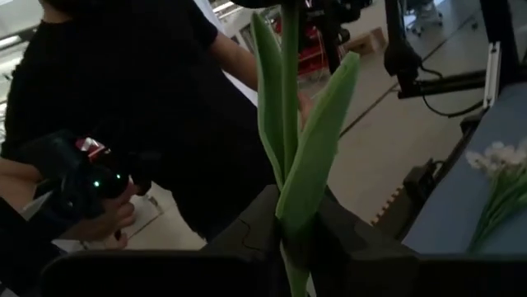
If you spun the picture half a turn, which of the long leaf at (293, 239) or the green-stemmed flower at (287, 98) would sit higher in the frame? the long leaf
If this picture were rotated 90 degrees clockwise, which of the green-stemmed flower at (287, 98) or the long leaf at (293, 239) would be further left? the long leaf
